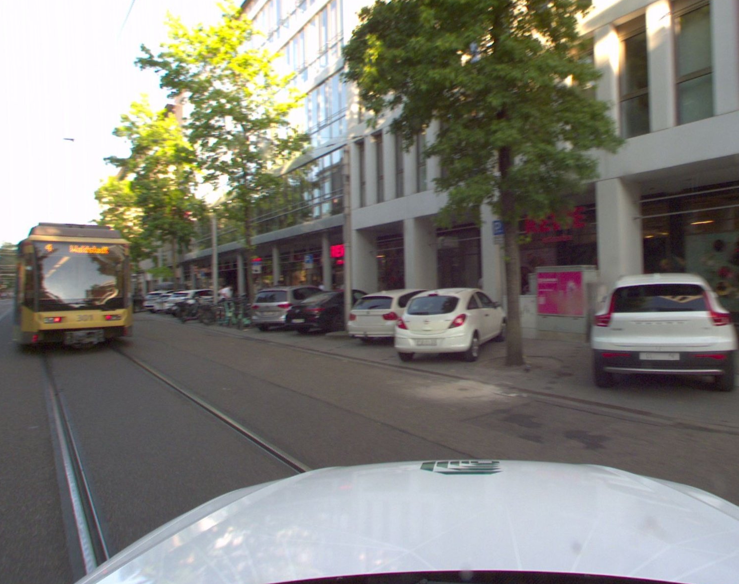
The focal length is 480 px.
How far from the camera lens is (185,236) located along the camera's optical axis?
34.7m

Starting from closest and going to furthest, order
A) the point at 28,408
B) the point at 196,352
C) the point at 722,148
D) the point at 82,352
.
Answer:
1. the point at 28,408
2. the point at 722,148
3. the point at 196,352
4. the point at 82,352

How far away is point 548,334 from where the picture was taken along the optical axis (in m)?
11.4

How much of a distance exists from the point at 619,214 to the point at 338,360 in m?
7.19

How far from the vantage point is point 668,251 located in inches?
503

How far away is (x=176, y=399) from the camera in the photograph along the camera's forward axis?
7.40 metres

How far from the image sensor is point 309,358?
37.0ft

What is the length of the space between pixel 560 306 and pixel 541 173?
175 inches

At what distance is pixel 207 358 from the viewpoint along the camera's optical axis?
453 inches

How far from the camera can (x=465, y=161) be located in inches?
326

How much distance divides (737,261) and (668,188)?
8.65ft

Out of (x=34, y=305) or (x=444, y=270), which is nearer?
(x=34, y=305)

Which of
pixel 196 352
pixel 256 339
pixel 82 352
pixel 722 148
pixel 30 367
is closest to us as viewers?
pixel 722 148

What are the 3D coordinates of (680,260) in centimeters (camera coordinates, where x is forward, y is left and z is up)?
(1248, -891, 88)

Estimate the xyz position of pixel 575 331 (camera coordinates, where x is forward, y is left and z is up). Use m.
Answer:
(10.77, -4.90, -0.94)

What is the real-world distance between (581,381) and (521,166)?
358 cm

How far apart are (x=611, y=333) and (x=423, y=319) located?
13.7 feet

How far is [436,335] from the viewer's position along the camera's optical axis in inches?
376

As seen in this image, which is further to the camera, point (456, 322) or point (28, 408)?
point (456, 322)

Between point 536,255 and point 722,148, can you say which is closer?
point 722,148

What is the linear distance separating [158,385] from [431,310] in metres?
4.84

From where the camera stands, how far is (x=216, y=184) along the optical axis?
781 inches

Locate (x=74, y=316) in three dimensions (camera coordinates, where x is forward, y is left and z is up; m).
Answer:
(13.12, 6.91, -0.57)
